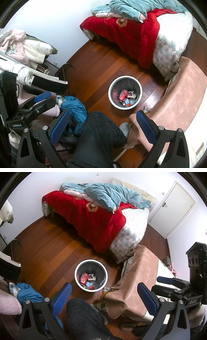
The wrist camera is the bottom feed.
which one closer to camera, the pinkish-brown cloth at (139, 275) or the wooden floor at (45, 252)?
pinkish-brown cloth

Guess how far the white bin at (77, 267) is from the lens. I need it in mm.
551

Guess how far the bed at (130, 232) is from the lens. I need it in mm.
644

What's the straight distance from the red blanket at (90, 223) over to the crushed red can at (84, 277) in mm?
527

